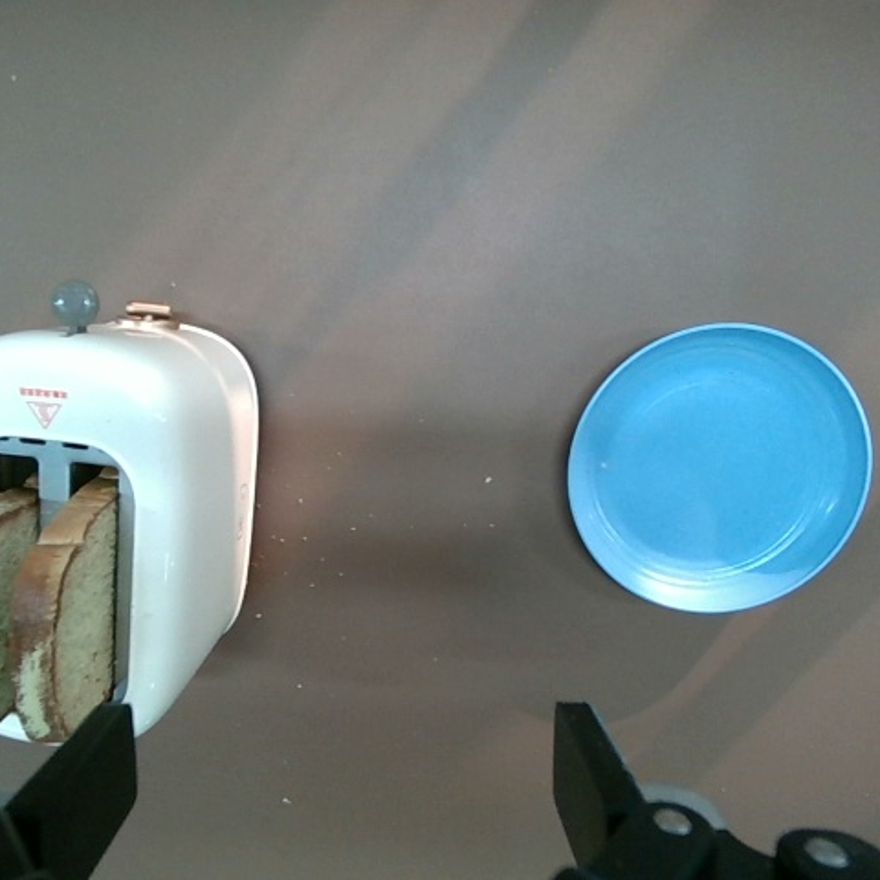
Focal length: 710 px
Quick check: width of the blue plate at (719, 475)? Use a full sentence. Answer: From the image, the width of the blue plate at (719, 475) is estimated at 20.0 cm.
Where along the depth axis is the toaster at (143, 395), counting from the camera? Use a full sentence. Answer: Along the camera's viewing axis, the toaster at (143, 395) is 34.7 cm out.
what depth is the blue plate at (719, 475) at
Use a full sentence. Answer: Along the camera's viewing axis, the blue plate at (719, 475) is 49.5 cm out.
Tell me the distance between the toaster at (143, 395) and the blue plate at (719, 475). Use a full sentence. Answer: Measured point to point, the toaster at (143, 395) and the blue plate at (719, 475) are 38.3 cm apart.
